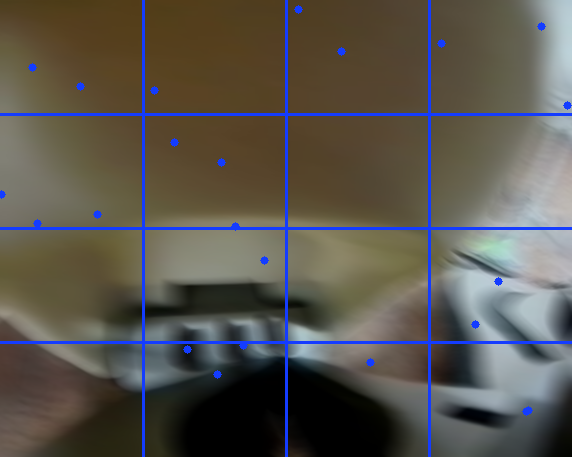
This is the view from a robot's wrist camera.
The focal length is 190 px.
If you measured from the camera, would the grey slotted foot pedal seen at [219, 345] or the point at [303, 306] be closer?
grey slotted foot pedal seen at [219, 345]
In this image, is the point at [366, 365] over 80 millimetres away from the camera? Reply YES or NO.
YES
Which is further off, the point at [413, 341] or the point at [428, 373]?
point at [413, 341]
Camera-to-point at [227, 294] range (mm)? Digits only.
117
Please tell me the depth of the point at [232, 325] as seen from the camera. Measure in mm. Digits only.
104
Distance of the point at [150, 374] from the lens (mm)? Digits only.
78
